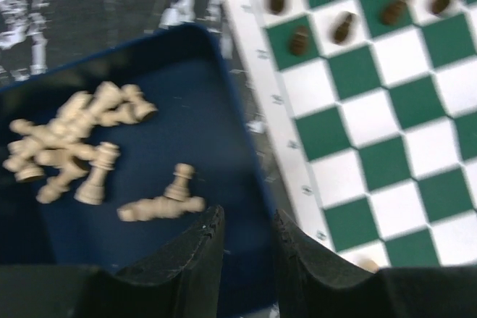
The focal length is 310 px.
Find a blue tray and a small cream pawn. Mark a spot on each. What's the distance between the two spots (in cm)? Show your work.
Blue tray: pixel (64, 232), depth ≈ 25.3 cm
Small cream pawn: pixel (72, 172), depth ≈ 23.7 cm
Gap across the image ≈ 5.1 cm
Depth gap = 25.3 - 23.7 = 1.6 cm
Total distance = √(gap across the image² + depth gap²) = √(5.1² + 1.6²) = 5.3 cm
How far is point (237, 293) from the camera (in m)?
0.233
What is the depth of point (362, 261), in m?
0.240
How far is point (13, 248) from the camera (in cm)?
21.6
